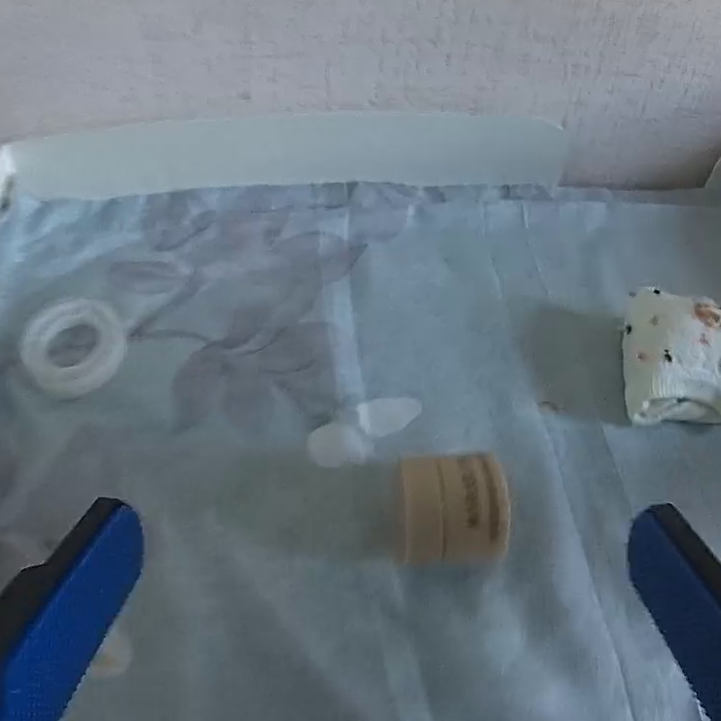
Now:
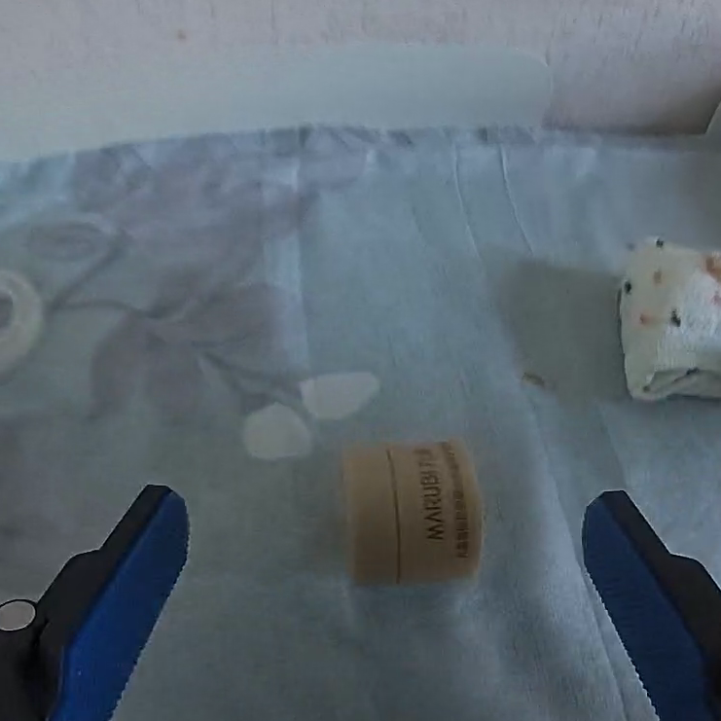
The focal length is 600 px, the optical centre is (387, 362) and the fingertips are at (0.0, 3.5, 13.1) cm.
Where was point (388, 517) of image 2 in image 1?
[436, 513]
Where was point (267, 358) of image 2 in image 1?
[327, 384]
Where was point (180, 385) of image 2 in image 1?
[252, 405]
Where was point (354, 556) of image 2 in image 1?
[409, 543]
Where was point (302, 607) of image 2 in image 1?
[360, 586]
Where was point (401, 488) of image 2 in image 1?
[447, 491]
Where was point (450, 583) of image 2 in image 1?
[480, 569]
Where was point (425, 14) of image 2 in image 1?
[460, 86]
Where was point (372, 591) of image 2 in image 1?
[417, 574]
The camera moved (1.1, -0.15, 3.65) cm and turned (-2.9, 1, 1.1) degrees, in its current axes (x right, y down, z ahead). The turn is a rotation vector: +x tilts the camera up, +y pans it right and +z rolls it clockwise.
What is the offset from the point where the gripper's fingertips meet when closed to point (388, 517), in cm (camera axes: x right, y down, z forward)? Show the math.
In image 1: (436, 513)
Lens distortion: small
Corrected for the turn = (436, 513) rotated by (2.9, -1, -1.1) degrees = (428, 480)
Disparity in x = 428 - 388 = 40 px
Pixels from centre = 428 - 387 = 41 px
Depth = (focal length * move right - pixels from centre * move ahead) / disparity = (600 * 1.1 - 41 * 3.65) / 40 = (660 - 149.65) / 40 = 510.35 / 40 = 12.8 cm
Right of the camera = (x - centre x) * depth / focal length = (388 - 387) * 12.8 / 600 = 0.0 cm
Down from the camera = (y - centre y) * depth / focal length = (517 - 362) * 12.8 / 600 = 3.3 cm
Offset = (right, down, depth) - fingertips = (0.0, 3.3, 12.8) - (0.0, 3.5, 13.1) = (0.0, -0.2, -0.3) cm
Between the fingers? yes
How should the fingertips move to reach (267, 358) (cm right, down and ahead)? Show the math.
In image 1: (327, 384)
Lens distortion: small
Corrected for the turn = (327, 384) rotated by (2.9, -1, -1.1) degrees = (317, 355)
Disparity in x = 317 - 267 = 50 px
Pixels from centre = 317 - 387 = -70 px
Depth = (focal length * move right - pixels from centre * move ahead) / disparity = (600 * 1.1 - (-70) * 3.65) / 50 = (660 - (-255.5)) / 50 = 915.5 / 50 = 18.3 cm
Right of the camera = (x - centre x) * depth / focal length = (267 - 387) * 18.3 / 600 = -3.7 cm
Down from the camera = (y - centre y) * depth / focal length = (358 - 362) * 18.3 / 600 = -0.1 cm
Offset = (right, down, depth) - fingertips = (-3.7, -0.1, 18.3) - (0.0, 3.5, 13.1) = (-3.7, -3.6, 5.2) cm
Between the fingers? no
